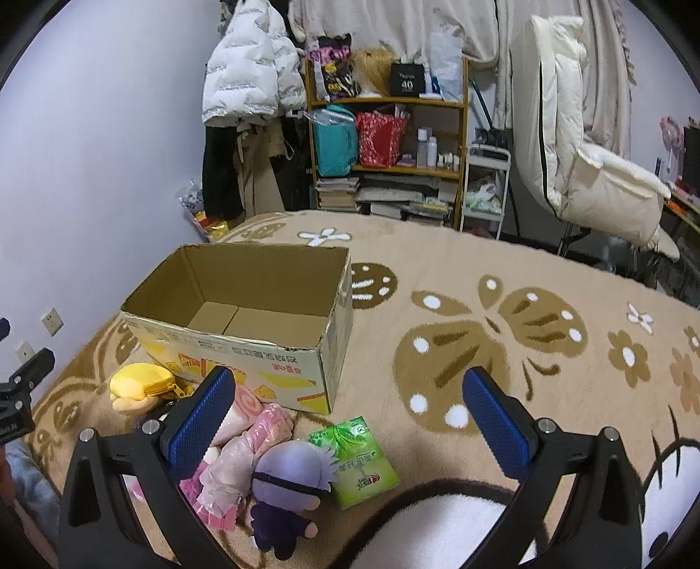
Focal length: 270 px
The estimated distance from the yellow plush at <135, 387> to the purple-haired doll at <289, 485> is 18.0 centimetres.
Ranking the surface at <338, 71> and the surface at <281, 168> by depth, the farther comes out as the surface at <281, 168>.
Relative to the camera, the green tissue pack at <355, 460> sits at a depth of 19.1 centimetres.
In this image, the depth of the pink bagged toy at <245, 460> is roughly 17.7 centimetres.
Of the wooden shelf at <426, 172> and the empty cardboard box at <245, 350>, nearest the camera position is the empty cardboard box.
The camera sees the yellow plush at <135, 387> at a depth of 19.5 centimetres.
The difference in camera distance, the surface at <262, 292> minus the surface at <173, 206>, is -72.2 centimetres.
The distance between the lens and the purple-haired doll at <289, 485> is 15.4 centimetres.
